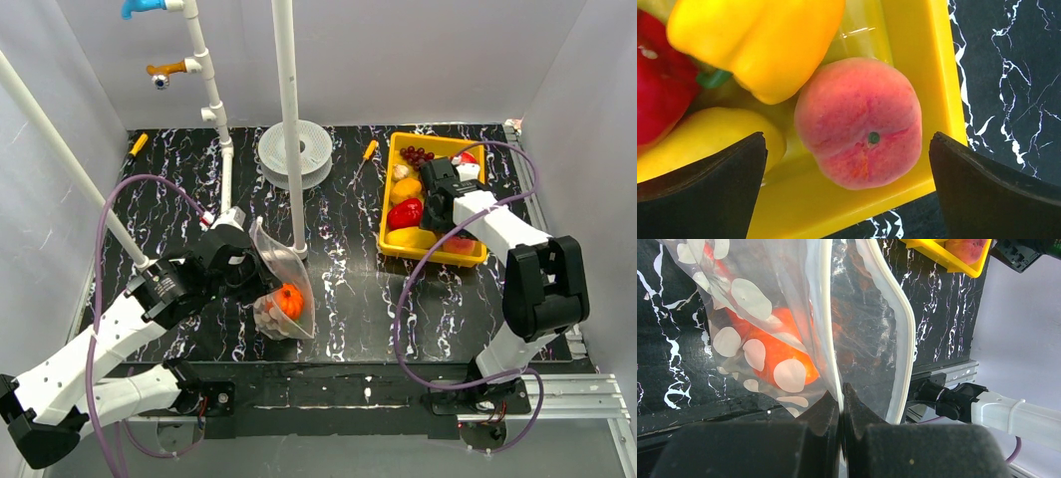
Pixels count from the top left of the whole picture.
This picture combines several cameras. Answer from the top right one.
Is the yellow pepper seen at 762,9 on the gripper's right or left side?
Left.
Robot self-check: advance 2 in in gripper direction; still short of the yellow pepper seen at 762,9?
No.
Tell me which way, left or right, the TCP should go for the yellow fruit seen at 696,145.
Left.
